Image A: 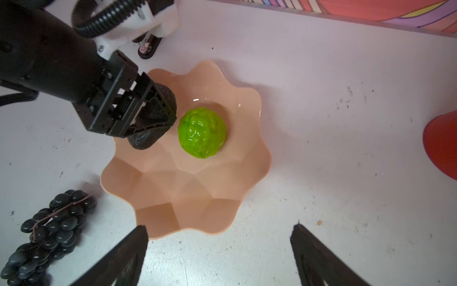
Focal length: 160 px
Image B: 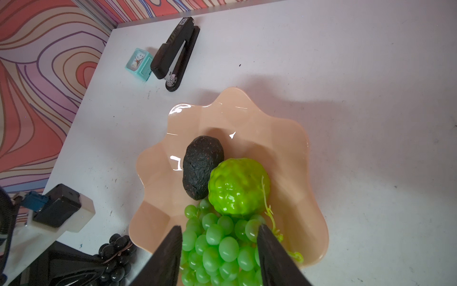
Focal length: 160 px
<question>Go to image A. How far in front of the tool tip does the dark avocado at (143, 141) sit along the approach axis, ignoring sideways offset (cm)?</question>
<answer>14 centimetres forward.</answer>
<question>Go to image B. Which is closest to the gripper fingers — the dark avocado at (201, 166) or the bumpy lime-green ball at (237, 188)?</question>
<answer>Looks like the bumpy lime-green ball.</answer>
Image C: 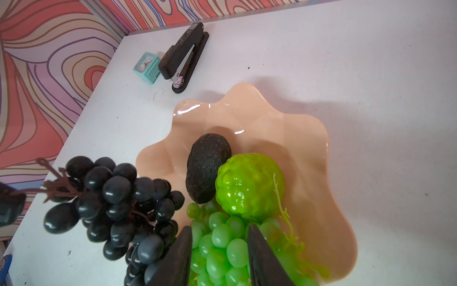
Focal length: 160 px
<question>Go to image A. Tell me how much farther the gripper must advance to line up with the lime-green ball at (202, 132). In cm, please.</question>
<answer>About 14 centimetres, forward only.</answer>
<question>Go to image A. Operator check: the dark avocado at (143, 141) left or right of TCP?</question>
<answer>I'm going with left.</answer>
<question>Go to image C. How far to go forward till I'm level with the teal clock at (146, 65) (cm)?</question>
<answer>I'd say 37 centimetres.</answer>
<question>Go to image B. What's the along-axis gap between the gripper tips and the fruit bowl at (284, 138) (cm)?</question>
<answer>Close to 10 centimetres.</answer>
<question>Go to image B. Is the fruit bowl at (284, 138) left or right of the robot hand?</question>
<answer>Right, as far as I can tell.</answer>
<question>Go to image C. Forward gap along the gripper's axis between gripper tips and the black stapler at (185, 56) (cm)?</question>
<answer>The black stapler at (185, 56): 34 centimetres.</answer>
